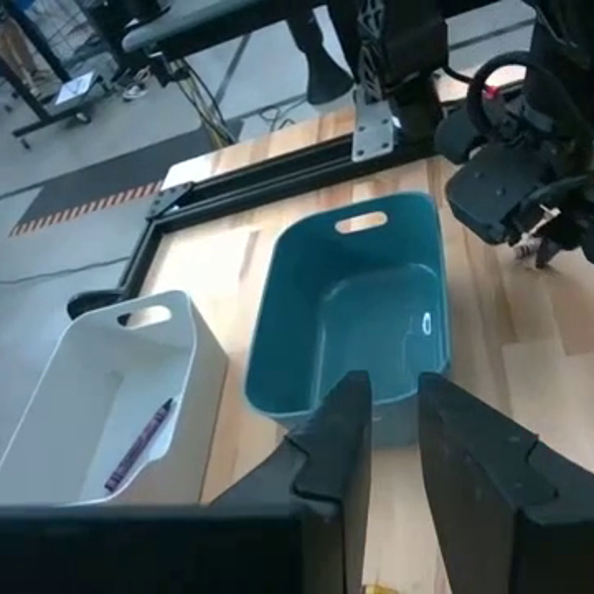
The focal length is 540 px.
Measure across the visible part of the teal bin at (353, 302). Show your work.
True span ≈ 15.2 cm
Edge pixels: (265, 291), (447, 329)
Apparent span = √((447 - 265)² + (329 - 291)²) = 186 px
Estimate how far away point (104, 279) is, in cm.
235.7
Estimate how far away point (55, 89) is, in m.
4.228
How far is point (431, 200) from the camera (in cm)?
43.7
